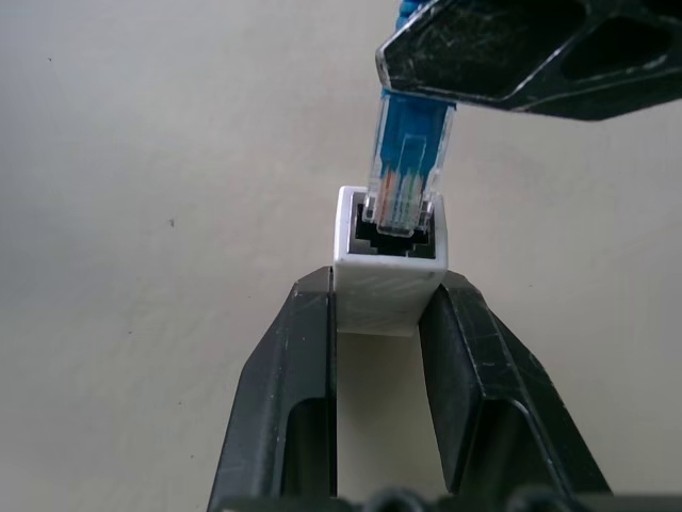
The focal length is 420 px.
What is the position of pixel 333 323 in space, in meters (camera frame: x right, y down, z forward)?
(-0.001, 0.012, 0.074)

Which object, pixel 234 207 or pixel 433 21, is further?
pixel 234 207

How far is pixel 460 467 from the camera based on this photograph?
0.067 meters

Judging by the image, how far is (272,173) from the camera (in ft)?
0.405

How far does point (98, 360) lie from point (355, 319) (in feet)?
0.199

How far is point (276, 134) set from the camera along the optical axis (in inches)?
5.09

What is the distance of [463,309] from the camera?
0.253ft

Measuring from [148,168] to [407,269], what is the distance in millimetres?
83

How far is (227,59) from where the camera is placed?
0.451 feet

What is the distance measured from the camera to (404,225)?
77 mm

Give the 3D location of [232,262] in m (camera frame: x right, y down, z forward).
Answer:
(-0.028, 0.002, 0.111)

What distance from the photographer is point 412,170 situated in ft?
0.238

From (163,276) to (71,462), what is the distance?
4.5 centimetres

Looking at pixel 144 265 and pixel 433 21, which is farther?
pixel 144 265

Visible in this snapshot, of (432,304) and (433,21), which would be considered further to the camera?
(432,304)

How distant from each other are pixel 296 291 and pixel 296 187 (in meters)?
0.047

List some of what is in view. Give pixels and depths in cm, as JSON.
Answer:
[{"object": "boxy white coupler", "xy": [389, 268], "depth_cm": 7.8}]

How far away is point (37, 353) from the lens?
9.6 cm
